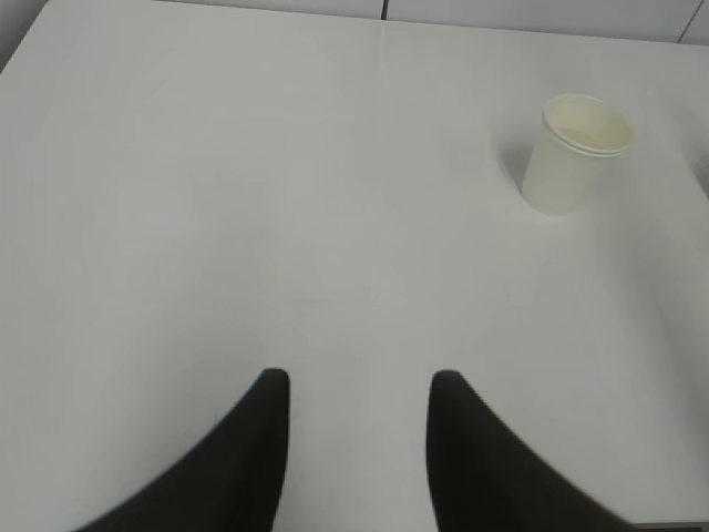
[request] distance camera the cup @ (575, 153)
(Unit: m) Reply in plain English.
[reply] The cup @ (575, 153) has a depth from the camera of 0.429 m.
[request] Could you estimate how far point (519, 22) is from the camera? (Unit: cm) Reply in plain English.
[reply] Point (519, 22) sits 69.9 cm from the camera.
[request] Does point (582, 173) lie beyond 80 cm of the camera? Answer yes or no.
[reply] No.
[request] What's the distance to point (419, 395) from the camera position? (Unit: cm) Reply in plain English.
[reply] In this image, the depth of point (419, 395) is roughly 36.6 cm.
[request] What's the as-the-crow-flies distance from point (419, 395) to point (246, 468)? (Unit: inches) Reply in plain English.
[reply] The segment joining point (419, 395) and point (246, 468) has a length of 11.8 in.
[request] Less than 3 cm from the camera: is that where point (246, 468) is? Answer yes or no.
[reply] No.
